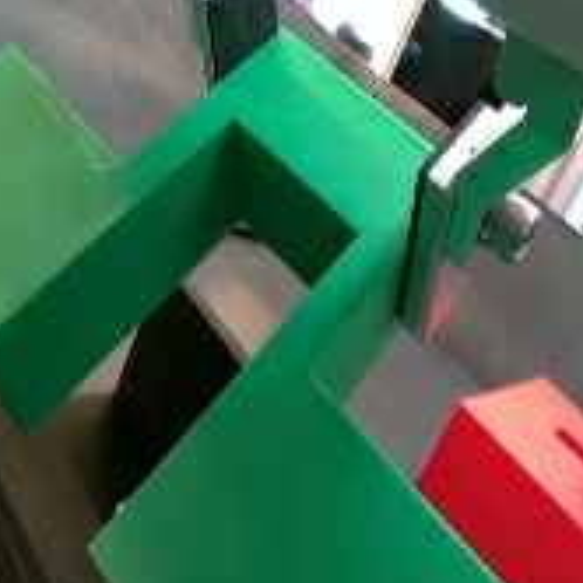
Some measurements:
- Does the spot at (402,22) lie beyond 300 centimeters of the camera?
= no
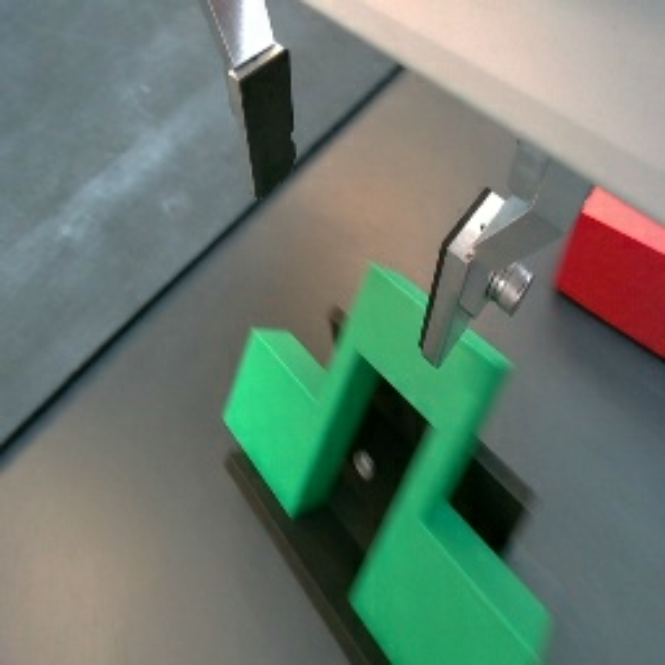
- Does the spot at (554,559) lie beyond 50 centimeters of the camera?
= no
